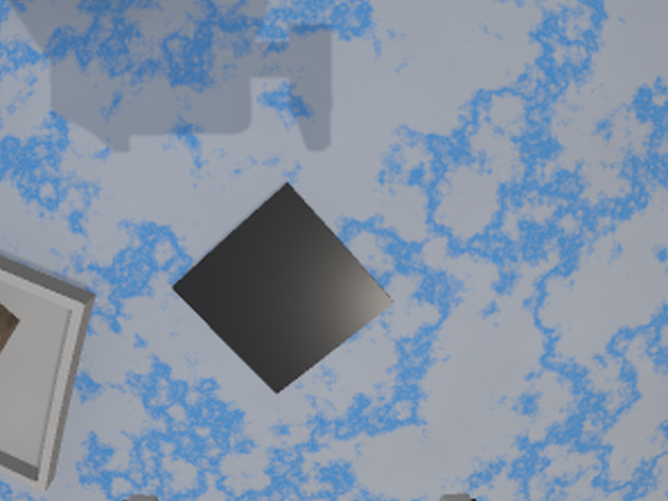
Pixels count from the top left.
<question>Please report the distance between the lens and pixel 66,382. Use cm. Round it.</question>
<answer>27 cm</answer>
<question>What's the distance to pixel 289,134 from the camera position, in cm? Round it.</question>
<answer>25 cm</answer>
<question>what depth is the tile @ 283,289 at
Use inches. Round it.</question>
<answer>11 in</answer>
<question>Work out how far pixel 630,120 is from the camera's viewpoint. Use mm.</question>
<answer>253 mm</answer>
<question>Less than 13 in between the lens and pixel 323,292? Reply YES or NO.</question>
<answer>YES</answer>
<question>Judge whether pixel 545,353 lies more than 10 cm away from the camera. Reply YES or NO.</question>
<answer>YES</answer>
